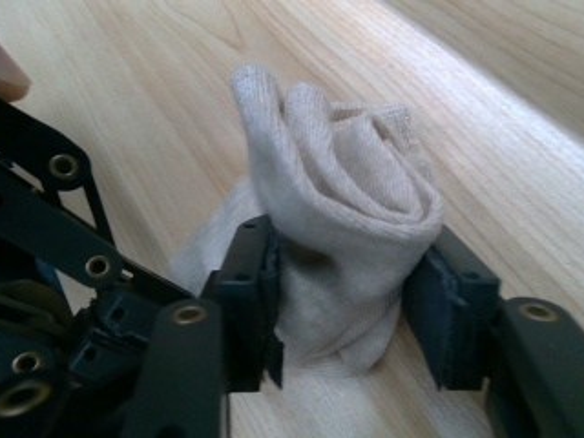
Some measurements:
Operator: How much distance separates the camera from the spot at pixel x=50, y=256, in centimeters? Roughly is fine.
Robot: 8 cm
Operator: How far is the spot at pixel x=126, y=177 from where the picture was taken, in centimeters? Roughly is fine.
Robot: 17 cm
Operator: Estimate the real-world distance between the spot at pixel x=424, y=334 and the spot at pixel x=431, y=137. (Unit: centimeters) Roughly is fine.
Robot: 6 cm
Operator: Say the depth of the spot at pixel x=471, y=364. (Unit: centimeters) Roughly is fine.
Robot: 7 cm
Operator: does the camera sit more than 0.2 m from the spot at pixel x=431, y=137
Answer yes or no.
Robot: no
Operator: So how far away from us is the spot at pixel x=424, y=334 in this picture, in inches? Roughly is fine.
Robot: 3 in
